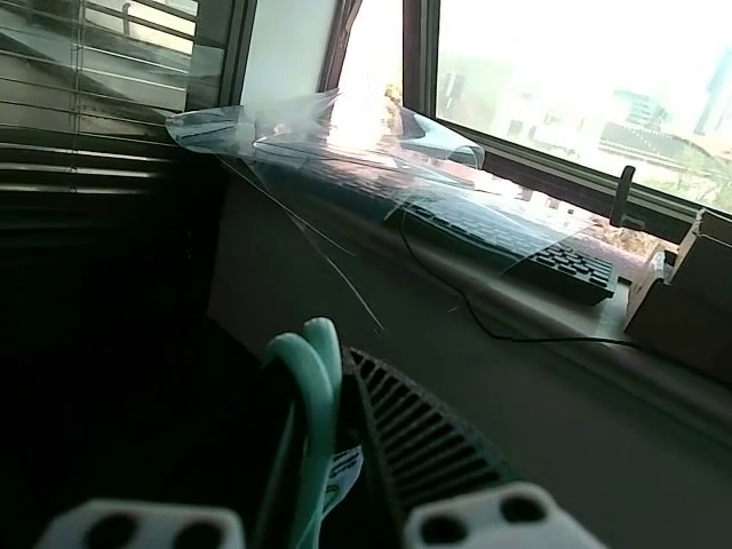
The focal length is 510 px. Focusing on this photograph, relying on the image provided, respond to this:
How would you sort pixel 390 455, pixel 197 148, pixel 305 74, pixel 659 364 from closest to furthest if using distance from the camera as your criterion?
pixel 390 455 < pixel 659 364 < pixel 197 148 < pixel 305 74

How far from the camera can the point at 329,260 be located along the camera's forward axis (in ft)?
1.962

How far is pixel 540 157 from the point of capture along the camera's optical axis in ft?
3.256

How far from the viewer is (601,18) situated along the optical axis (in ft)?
2.755

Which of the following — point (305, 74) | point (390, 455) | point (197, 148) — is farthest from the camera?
point (305, 74)

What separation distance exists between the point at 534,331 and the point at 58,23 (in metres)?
0.614

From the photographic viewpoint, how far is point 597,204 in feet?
3.018

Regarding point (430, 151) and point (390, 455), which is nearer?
point (390, 455)

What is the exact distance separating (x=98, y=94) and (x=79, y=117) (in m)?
0.037

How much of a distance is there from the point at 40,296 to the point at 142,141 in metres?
0.244

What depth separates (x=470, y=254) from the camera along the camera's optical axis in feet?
1.672

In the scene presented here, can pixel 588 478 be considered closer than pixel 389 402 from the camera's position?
No

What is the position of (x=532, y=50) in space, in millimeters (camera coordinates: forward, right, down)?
(938, 277, -405)

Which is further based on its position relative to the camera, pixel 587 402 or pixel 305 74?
pixel 305 74

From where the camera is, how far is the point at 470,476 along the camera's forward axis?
0.088m

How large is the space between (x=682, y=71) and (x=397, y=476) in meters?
0.910

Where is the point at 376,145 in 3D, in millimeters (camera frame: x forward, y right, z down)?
(728, -4, -182)

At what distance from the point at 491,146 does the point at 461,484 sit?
1.030m

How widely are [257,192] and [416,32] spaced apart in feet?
1.759

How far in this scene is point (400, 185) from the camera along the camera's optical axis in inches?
23.96

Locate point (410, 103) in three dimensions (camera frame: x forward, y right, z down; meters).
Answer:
(1.118, 0.066, -0.371)

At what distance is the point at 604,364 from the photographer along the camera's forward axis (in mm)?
414

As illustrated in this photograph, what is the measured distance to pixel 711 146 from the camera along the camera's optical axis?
31.54 inches
